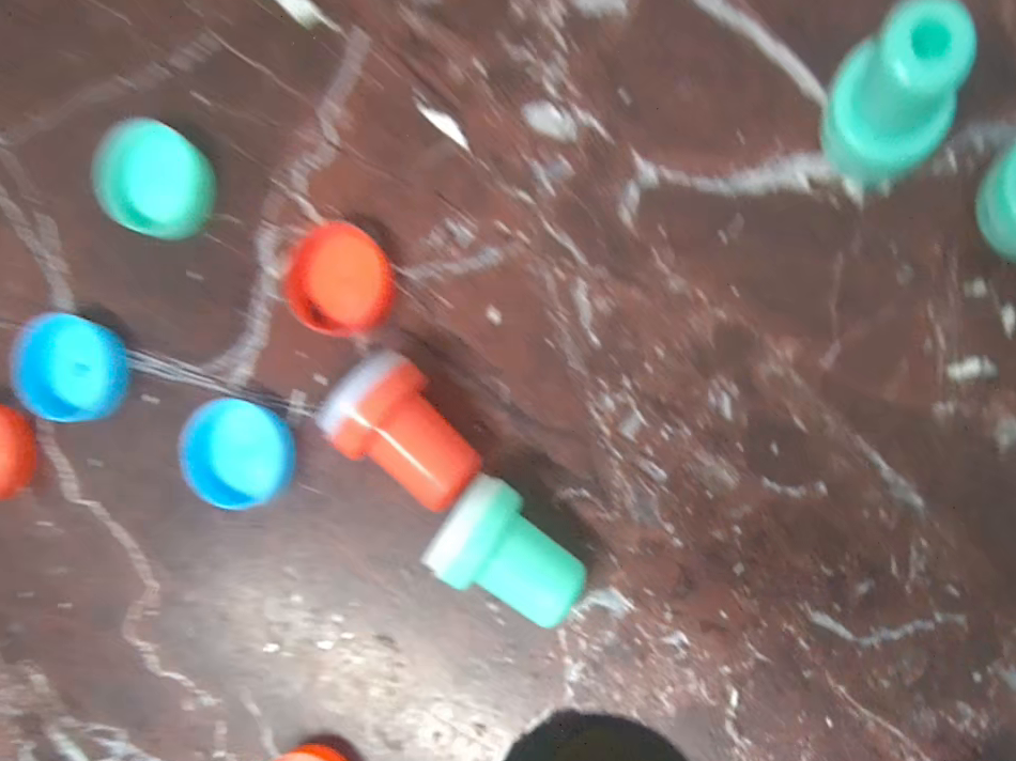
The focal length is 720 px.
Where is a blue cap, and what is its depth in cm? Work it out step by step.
Location: (237, 438)
Edges: (180, 454), (293, 454)
Apparent span = 293 - 180 = 113 px
True span ≈ 3.0 cm
Distance from the camera = focal length × true span / apparent span = 720 × 3.0 / 113 = 19.1 cm
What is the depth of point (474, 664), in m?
0.191
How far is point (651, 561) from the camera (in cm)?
18.5
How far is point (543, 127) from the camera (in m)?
0.185
